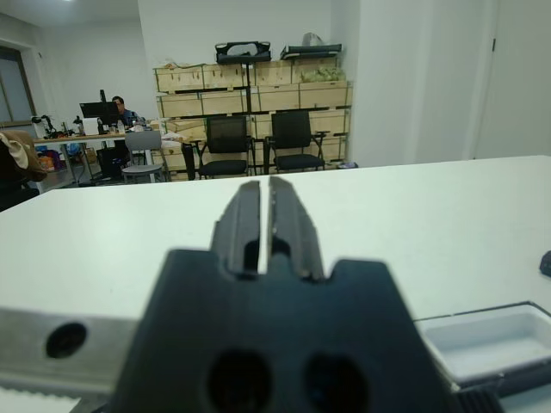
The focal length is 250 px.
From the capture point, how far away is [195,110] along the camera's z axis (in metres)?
2.56

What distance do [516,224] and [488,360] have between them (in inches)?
11.37

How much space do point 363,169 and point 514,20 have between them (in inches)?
79.81

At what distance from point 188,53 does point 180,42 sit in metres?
0.13

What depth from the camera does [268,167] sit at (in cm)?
242.9

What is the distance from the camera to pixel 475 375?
0.14 meters

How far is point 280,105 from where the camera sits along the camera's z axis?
250.0cm

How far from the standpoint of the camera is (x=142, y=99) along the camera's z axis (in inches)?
155.65

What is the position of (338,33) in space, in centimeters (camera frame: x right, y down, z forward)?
(77.0, -172.1, 249.1)

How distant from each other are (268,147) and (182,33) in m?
1.56

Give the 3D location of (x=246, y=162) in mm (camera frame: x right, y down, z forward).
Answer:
(-132, -435, 2419)

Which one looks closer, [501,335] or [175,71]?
[501,335]

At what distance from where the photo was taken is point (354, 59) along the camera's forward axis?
2242 mm

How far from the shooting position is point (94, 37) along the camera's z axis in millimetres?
3735

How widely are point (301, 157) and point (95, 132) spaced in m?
2.42

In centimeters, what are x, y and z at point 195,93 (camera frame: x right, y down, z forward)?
(-64.1, -113.7, 251.9)

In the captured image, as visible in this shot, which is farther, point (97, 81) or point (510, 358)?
point (97, 81)

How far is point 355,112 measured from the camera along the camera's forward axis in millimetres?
2325

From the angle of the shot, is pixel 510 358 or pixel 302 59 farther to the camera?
pixel 302 59

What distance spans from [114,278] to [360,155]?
249.5 centimetres

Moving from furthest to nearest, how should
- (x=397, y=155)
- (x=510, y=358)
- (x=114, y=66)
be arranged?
(x=114, y=66)
(x=397, y=155)
(x=510, y=358)

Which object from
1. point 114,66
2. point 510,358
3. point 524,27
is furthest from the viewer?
point 114,66

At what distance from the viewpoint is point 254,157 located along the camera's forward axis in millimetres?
2514
